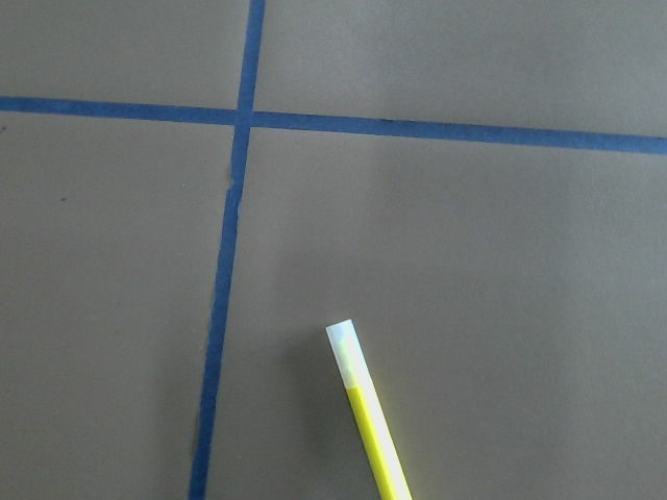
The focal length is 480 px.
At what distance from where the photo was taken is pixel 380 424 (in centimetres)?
26.9

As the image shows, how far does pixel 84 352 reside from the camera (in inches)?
11.61

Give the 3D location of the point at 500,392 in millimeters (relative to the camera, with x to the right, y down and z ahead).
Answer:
(95, 82, 275)

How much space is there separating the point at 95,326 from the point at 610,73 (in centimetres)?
34.7

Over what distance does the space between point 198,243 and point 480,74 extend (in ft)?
0.659

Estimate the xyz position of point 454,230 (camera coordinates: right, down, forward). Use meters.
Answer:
(0.071, -0.011, 0.285)

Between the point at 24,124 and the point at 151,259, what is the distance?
0.126 metres

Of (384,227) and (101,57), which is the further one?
(101,57)

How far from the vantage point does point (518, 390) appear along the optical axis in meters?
0.274

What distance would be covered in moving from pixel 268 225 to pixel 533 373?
0.177 m

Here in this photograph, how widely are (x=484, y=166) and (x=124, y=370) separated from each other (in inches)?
9.81

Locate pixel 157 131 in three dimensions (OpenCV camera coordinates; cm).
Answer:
(-11.2, -7.4, 30.5)

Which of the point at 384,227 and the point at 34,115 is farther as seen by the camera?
the point at 34,115

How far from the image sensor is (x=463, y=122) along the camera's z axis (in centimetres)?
29.1

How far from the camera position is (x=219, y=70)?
30.6cm

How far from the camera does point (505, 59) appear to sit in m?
0.293

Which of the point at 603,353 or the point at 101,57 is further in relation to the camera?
the point at 101,57

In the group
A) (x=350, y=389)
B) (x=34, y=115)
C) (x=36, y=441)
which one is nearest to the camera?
(x=350, y=389)

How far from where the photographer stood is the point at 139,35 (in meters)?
0.312

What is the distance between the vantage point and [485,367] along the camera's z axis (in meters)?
0.277

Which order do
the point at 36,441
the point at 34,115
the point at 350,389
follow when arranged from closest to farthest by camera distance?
the point at 350,389 < the point at 36,441 < the point at 34,115

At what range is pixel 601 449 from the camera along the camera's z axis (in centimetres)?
26.8

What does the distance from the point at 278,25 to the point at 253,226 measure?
12.9cm
